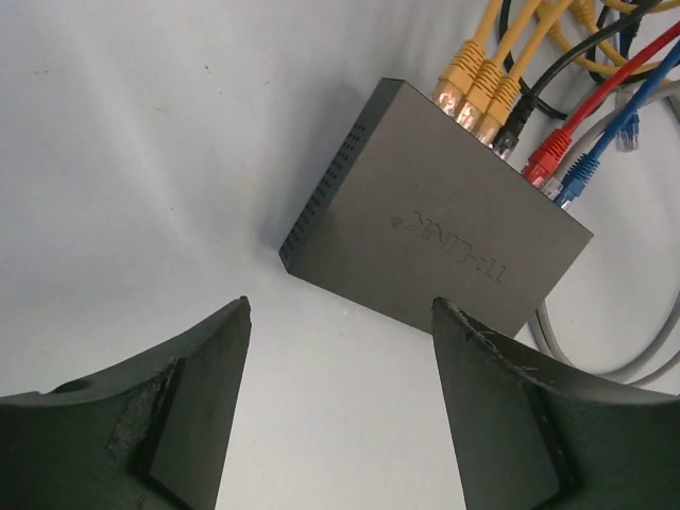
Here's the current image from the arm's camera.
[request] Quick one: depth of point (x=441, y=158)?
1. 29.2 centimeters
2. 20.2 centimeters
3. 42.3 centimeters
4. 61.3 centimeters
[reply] 2
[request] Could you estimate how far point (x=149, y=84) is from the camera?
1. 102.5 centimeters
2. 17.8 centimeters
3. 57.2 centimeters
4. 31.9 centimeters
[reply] 2
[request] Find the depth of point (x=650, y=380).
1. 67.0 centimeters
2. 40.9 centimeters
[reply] 2
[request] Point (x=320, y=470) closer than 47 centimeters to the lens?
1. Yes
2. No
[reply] 1
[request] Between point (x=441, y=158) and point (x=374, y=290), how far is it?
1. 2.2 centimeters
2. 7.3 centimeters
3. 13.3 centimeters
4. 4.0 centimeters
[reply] 2
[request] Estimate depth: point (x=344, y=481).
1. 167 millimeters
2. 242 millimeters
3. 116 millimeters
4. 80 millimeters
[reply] 2
